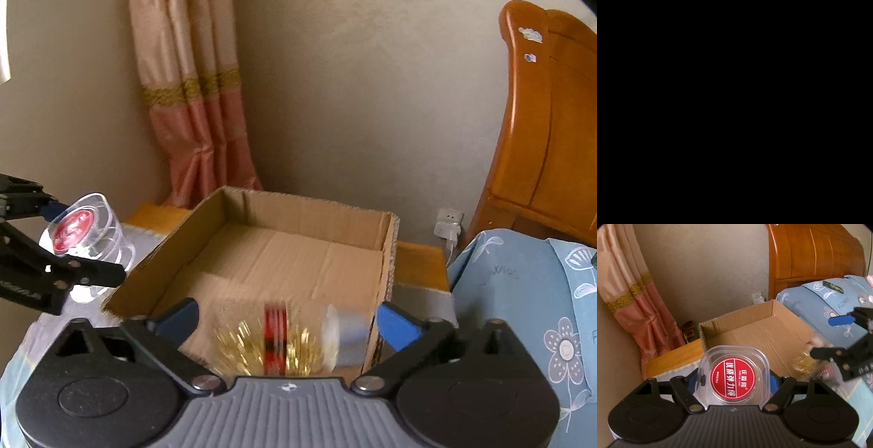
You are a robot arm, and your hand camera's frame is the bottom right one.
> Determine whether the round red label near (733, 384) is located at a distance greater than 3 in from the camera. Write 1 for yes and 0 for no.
1
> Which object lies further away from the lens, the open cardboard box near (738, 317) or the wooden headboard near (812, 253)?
wooden headboard
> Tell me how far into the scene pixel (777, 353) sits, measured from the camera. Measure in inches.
12.4
